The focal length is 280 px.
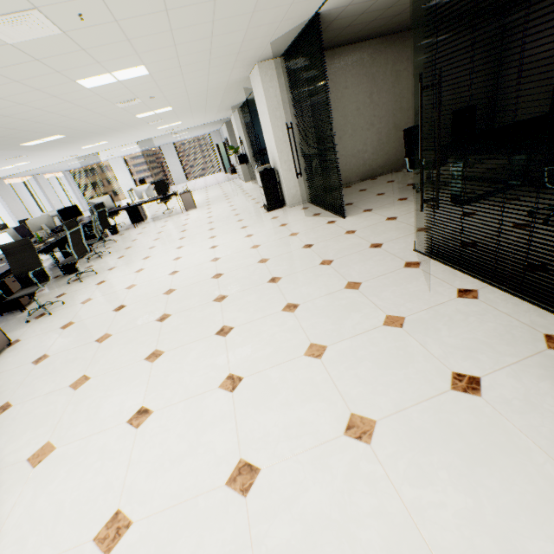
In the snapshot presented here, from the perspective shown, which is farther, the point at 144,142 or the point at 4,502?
the point at 144,142

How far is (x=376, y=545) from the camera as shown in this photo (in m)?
1.23

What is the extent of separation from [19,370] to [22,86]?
363cm

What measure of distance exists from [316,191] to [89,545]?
20.4ft

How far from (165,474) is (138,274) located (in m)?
4.18

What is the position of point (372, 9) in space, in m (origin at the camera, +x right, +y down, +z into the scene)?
(1.51, -4.22, 4.38)

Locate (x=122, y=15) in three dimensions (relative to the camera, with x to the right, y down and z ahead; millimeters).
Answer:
(-1474, -2498, 2643)

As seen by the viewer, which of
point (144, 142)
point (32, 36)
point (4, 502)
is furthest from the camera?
point (144, 142)

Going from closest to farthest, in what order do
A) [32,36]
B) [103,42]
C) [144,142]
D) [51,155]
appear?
[32,36] < [103,42] < [51,155] < [144,142]

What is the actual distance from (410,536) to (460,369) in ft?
3.49

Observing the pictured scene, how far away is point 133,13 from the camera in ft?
8.75

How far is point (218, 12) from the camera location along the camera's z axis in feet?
10.2

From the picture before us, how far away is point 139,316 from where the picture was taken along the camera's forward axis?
3.72 meters

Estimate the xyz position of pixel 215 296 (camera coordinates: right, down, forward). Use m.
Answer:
(-0.83, 0.26, 3.70)

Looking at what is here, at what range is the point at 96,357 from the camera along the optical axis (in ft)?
10.1

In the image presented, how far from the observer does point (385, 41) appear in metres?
6.37

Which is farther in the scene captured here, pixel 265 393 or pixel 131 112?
pixel 131 112

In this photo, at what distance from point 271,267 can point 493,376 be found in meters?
2.84

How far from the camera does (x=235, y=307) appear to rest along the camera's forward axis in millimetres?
3309

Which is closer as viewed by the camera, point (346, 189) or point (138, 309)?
point (138, 309)

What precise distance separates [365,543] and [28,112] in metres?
7.05

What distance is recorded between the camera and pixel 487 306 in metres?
2.33

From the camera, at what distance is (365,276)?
322cm
